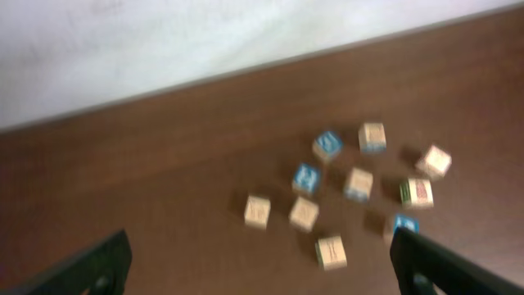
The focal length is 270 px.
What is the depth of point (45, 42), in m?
0.33
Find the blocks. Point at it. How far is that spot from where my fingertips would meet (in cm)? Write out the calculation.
Where the fingertips would meet: at (259, 242), depth ≈ 9.5 cm
Blocks: at (359, 183), depth ≈ 37.7 cm
Forward = object depth - fingertip depth = 37.7 - 9.5 = 28.2 cm
Right of the fingertips ≈ 13.8 cm
Down from the fingertips ≈ 1.7 cm
Total distance = sqrt(forward^2 + right^2 + down^2) = sqrt(28.2^2 + 13.8^2 + 1.7^2) = 31.4 cm
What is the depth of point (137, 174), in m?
0.42
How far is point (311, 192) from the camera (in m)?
0.40
